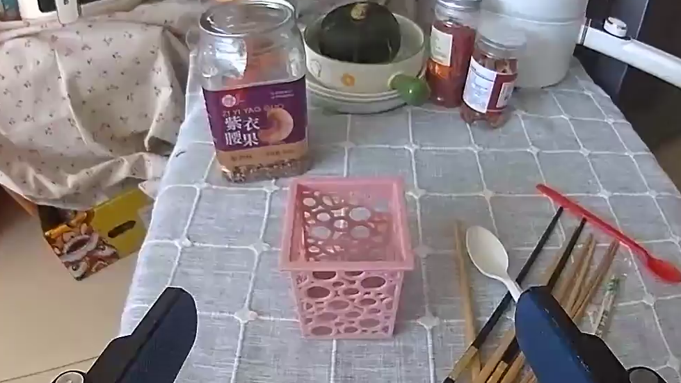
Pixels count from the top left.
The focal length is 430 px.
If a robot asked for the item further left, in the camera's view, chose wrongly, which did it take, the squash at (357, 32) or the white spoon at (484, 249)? the white spoon
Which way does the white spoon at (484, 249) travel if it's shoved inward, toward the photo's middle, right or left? left
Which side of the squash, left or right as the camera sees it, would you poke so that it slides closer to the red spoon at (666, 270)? left
